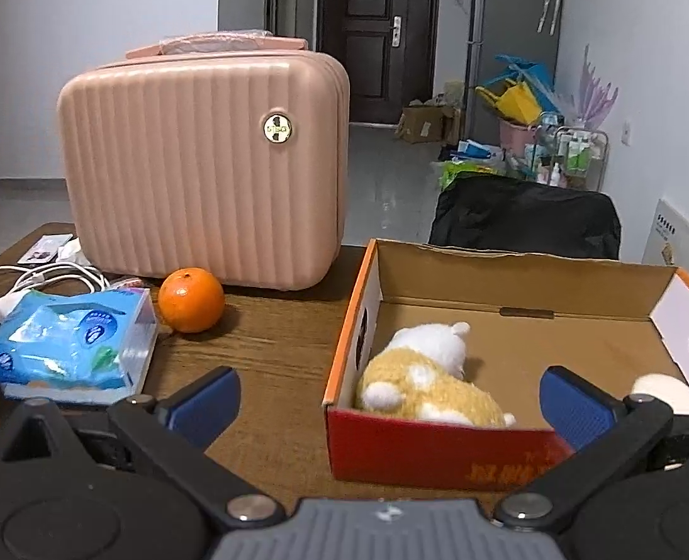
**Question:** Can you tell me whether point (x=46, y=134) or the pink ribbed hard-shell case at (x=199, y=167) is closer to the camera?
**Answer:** Going with the pink ribbed hard-shell case at (x=199, y=167).

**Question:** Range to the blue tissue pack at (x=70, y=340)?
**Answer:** Depth: 32.8 cm.

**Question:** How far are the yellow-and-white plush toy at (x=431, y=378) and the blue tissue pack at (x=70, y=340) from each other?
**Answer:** Around 27.8 cm, point to point.

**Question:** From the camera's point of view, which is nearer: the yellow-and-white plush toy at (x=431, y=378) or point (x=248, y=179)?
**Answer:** Going with the yellow-and-white plush toy at (x=431, y=378).

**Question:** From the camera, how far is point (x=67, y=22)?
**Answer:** Depth: 234.1 cm.

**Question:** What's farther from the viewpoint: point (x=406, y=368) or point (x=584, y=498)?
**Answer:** Point (x=406, y=368) is the farther one.

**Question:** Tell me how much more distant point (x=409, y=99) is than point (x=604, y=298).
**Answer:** 403.3 cm.

